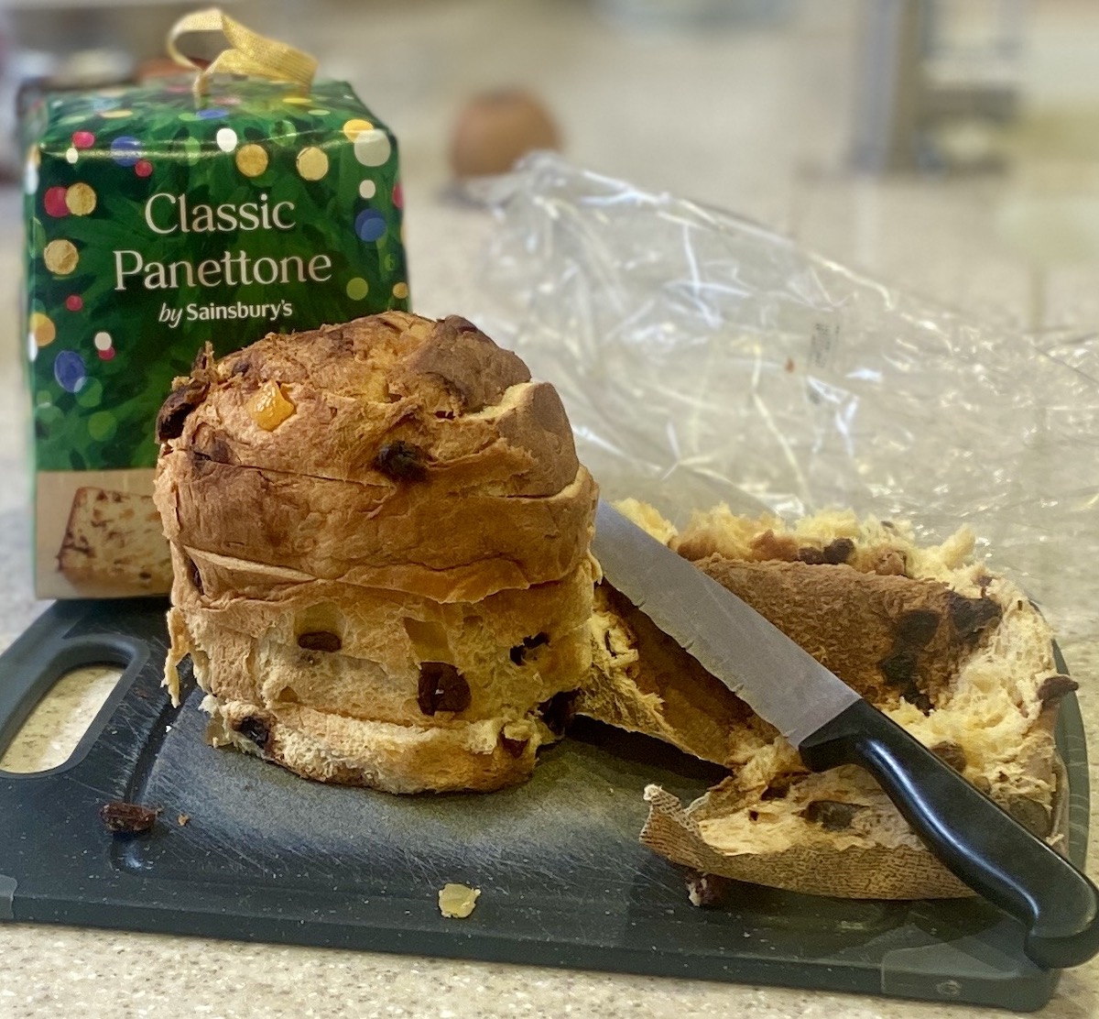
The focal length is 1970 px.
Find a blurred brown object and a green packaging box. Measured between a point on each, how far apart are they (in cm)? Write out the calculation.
Blurred brown object: at (499, 132), depth ≈ 110.8 cm
Green packaging box: at (178, 280), depth ≈ 61.1 cm
Offset in the image plane ≈ 16.6 cm
Depth offset = 110.8 − 61.1 = 49.7 cm
Distance = √(offset in the image plane² + depth offset²) = √(16.6² + 49.7²) = 52.4 cm
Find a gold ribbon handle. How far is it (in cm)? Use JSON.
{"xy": [240, 53], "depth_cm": 64.7}
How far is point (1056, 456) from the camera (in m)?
0.631
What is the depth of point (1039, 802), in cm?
51.7
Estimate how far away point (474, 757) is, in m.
0.552
